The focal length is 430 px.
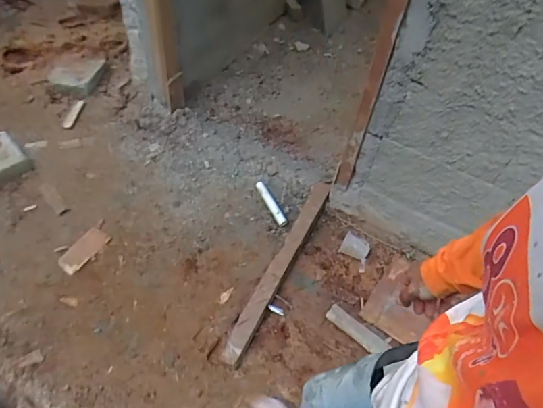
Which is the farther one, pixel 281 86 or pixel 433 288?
pixel 281 86

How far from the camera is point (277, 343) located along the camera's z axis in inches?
53.54

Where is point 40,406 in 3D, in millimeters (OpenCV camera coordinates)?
(-644, 565, 1198)

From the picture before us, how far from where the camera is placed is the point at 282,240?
1.627 meters

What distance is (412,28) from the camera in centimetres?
114.6

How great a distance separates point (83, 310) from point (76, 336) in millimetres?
88

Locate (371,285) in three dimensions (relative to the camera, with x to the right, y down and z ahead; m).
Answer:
(0.352, 0.288, 1.521)

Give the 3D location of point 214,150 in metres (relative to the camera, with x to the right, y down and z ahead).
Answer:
(-0.253, -0.238, 1.905)

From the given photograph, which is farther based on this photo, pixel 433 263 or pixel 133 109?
pixel 133 109

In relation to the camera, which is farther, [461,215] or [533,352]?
[461,215]

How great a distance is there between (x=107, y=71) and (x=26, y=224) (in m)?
1.048

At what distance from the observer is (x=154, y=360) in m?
1.313

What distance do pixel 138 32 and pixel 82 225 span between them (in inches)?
31.91

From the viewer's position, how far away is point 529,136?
1.160m

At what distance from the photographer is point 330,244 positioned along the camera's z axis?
1635mm

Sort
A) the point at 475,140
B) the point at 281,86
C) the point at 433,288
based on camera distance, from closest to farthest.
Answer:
the point at 433,288
the point at 475,140
the point at 281,86

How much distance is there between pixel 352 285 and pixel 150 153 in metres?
1.041

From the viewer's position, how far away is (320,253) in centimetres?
159.7

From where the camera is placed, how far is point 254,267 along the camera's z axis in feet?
5.047

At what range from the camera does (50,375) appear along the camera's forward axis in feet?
4.157

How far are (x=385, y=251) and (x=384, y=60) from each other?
732mm

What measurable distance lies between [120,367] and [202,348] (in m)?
0.243

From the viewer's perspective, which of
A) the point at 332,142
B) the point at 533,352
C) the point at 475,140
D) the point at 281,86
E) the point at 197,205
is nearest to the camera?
the point at 533,352
